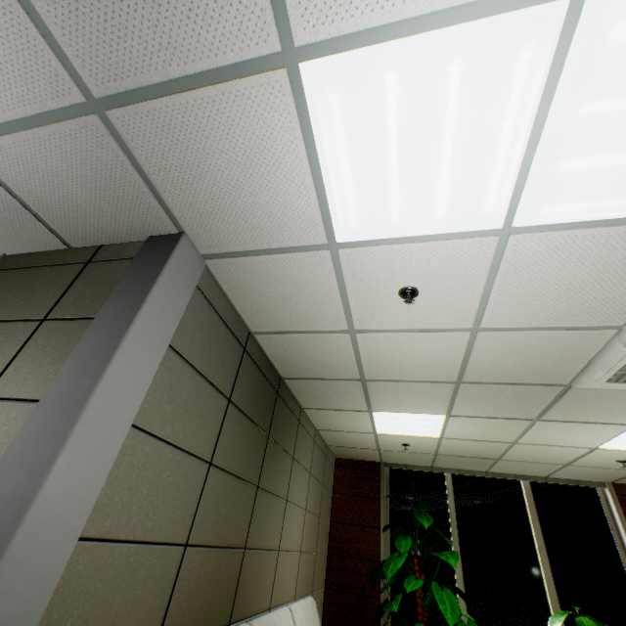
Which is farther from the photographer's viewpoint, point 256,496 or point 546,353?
point 256,496

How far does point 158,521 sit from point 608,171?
299 centimetres

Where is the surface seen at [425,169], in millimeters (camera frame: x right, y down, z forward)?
(563, -714, 1561)

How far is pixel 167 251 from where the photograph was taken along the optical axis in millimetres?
2016

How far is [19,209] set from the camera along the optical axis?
7.04 feet

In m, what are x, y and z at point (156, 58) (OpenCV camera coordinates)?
(-0.67, -1.08, 1.33)

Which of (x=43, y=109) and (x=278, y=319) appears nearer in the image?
(x=43, y=109)

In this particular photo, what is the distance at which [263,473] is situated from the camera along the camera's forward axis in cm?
327

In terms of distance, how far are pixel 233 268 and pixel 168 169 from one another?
2.57 ft

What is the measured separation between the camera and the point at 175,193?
1868mm

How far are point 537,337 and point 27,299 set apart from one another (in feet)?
12.3

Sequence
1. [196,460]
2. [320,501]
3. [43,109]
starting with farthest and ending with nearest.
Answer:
[320,501] → [196,460] → [43,109]

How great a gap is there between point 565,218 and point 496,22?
104cm

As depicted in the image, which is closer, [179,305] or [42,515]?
[42,515]

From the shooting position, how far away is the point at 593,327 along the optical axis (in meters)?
2.36

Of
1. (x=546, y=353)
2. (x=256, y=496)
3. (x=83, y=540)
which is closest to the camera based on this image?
(x=83, y=540)

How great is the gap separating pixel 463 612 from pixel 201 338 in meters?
6.02

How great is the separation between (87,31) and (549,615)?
841 cm

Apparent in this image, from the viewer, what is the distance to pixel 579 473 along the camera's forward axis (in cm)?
544

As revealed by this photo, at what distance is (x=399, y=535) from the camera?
16.8 ft

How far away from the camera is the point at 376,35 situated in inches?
46.9

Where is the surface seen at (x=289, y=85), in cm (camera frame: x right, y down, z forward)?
(-10, -98, 135)

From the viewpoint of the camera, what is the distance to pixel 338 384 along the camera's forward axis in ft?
12.4
